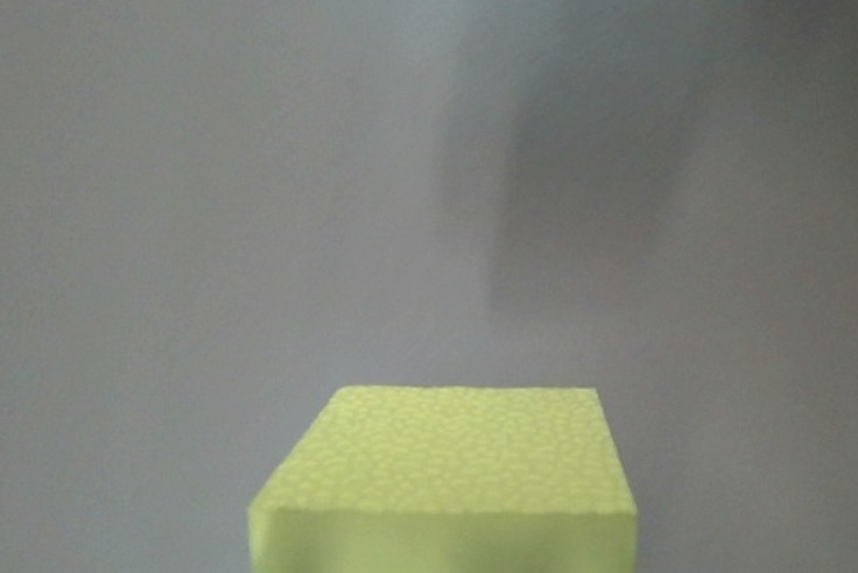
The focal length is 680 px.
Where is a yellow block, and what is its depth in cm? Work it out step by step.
Pixel: (442, 533)
Edge pixels: (254, 567), (632, 567)
Size in pixels = 632 - 254 = 378 px
Actual size ≈ 5.9 cm
Depth = focal length · actual size / size in pixels = 680 · 5.9 / 378 = 10.6 cm
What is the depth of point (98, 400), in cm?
30.6
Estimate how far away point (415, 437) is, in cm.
13.3
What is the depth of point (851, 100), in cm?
27.1
